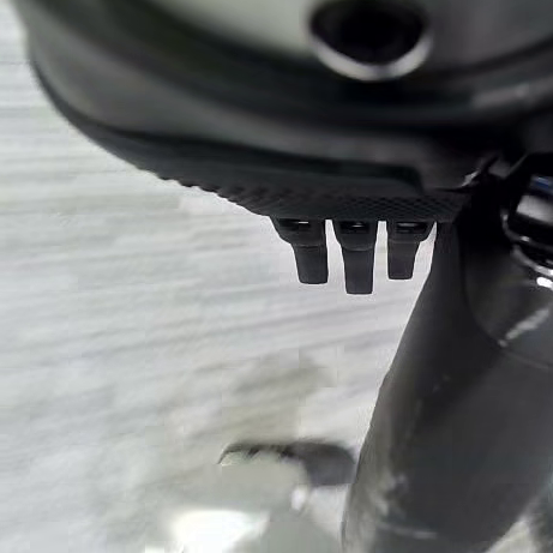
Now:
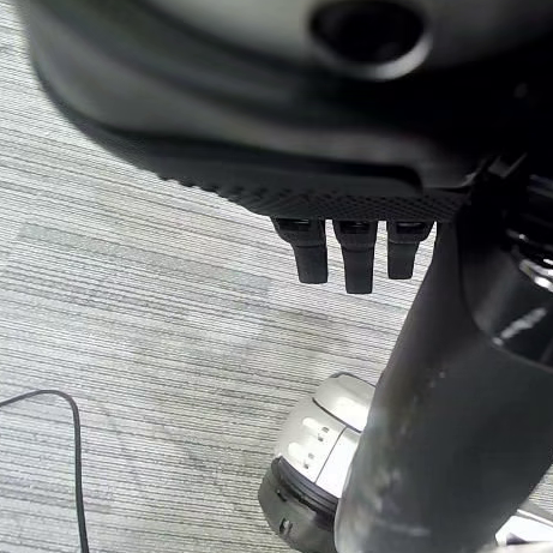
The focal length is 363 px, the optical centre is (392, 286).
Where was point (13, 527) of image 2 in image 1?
out of view
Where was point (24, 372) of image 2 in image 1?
out of view
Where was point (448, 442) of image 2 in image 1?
on the gripper
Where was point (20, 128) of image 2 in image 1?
out of view
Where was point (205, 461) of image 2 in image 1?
out of view
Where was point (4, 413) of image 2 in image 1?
out of view
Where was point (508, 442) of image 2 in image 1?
on the gripper
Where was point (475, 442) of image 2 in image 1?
on the gripper
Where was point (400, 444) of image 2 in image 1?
on the gripper
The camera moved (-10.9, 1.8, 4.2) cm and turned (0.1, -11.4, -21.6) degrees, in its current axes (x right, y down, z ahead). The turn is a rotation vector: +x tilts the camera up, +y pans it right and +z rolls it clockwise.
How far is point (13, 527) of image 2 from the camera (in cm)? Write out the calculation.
Same point in image 1: out of view, so can't triangulate
Estimated depth ≈ 39.7 cm
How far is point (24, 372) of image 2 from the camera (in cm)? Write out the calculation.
Same point in image 1: out of view, so can't triangulate
Estimated depth ≈ 43.7 cm
